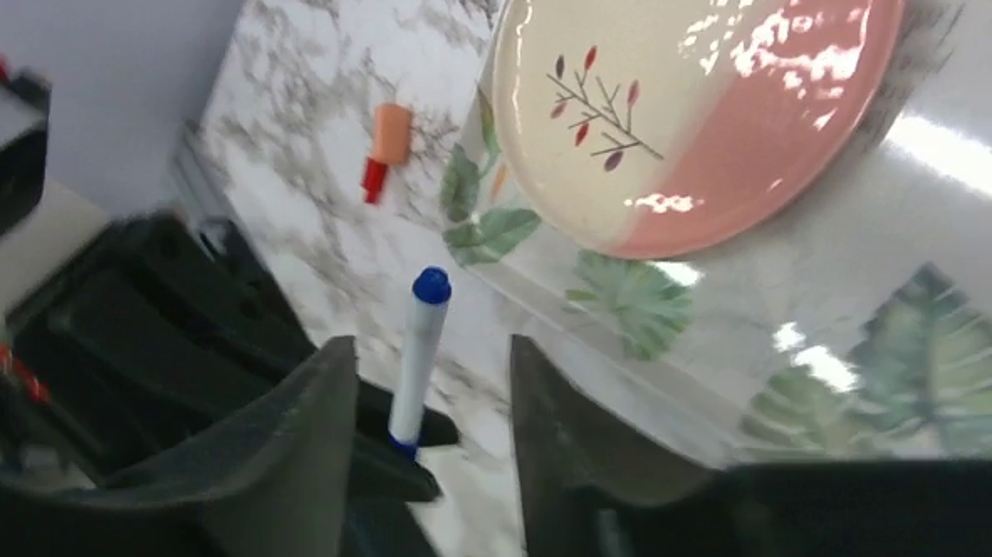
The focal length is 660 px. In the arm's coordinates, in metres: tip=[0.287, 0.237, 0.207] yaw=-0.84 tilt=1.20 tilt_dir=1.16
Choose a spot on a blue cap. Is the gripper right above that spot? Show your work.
Blue cap: at (430, 286)
Where the gripper would land: (772, 349)
Offset right in the picture ≈ -0.012 m
Offset up in the picture ≈ 0.016 m
Picture right, in the arm's axes = (cos(yaw), sin(yaw)) = (cos(-0.84), sin(-0.84)) = (0.667, -0.745)
Picture up, in the arm's axes = (-sin(yaw), cos(yaw)) = (0.745, 0.667)
Move = offset right × picture right + offset up × picture up = -0.012 × (0.667, -0.745) + 0.016 × (0.745, 0.667) = (0.004, 0.020) m
Target = tip + move = (0.287, 0.237) + (0.004, 0.020) = (0.291, 0.257) m
Length of the move = √(0.004² + 0.020²) = 0.02040 m
Lined up (within 0.02 m)? 0.02040 ≥ 0.02, so no
